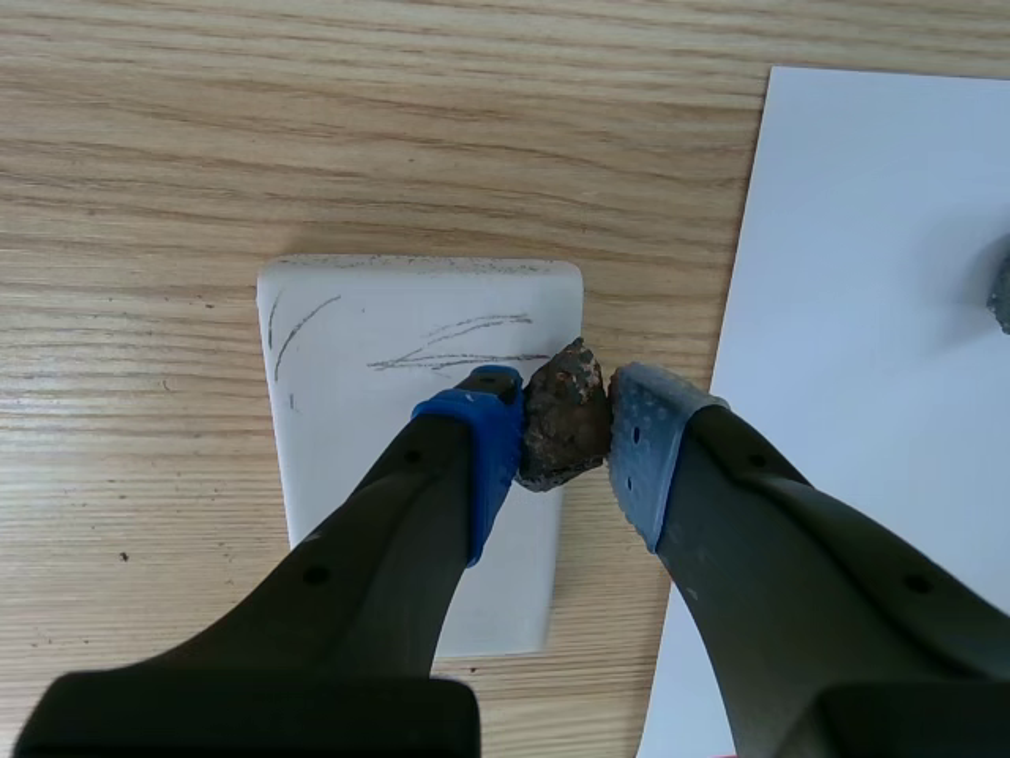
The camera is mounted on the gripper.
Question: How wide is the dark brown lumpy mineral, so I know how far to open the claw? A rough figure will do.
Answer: roughly 2cm

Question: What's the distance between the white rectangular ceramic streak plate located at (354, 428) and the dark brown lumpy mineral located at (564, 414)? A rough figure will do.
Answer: Close to 4cm.

